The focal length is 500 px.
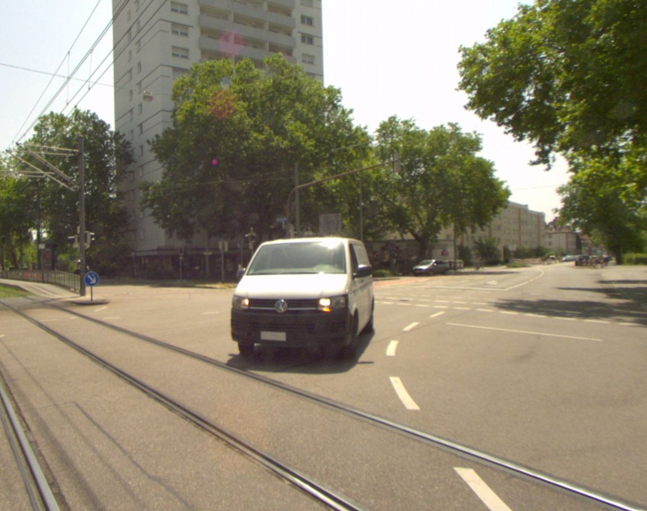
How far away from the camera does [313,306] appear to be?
7618 millimetres

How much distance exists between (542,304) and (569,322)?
493cm

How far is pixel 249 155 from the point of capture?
141ft

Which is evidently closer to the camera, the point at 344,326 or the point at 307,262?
the point at 344,326

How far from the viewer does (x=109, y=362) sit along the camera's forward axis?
7819 millimetres

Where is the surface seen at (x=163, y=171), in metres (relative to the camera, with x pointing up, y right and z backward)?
(10.15, -19.55, -58.29)

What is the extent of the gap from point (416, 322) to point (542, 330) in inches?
102

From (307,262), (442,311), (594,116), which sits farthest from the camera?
(594,116)

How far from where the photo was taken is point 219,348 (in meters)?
9.22

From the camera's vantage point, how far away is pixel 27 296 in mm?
23449

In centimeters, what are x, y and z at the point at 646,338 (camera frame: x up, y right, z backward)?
(-162, 595, -1153)

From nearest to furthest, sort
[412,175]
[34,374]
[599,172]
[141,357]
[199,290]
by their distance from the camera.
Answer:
[34,374] < [141,357] < [199,290] < [599,172] < [412,175]

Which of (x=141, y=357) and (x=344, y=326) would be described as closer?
(x=344, y=326)

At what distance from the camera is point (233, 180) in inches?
2037

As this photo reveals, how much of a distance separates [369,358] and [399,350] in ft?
3.27

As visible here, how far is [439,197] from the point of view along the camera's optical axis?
215 feet

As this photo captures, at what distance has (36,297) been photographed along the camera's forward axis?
22.8m

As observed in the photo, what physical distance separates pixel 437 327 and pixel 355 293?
4.27 metres

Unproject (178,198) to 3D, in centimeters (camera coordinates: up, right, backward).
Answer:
(532, -1360, -4471)

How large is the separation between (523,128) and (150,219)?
164ft

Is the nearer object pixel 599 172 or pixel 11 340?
pixel 11 340

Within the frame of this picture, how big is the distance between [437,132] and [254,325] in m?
61.1

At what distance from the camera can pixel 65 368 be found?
7234 millimetres
